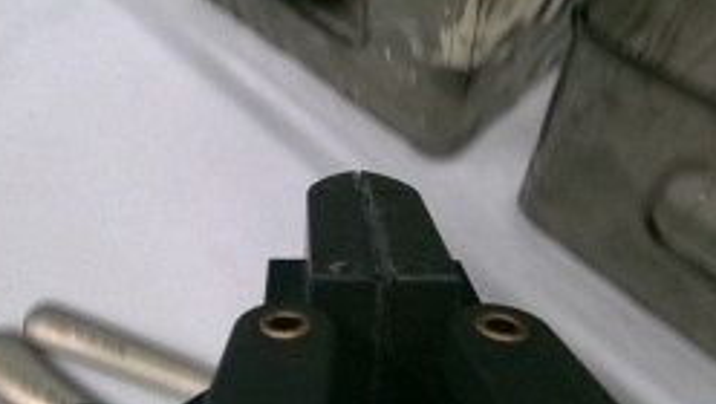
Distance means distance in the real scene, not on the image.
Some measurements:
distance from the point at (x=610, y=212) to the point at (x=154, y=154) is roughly 15.1 centimeters
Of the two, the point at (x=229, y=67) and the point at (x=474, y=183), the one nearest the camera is the point at (x=474, y=183).
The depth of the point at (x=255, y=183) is 21.4 centimeters.
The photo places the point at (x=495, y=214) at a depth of 20.3 centimeters.
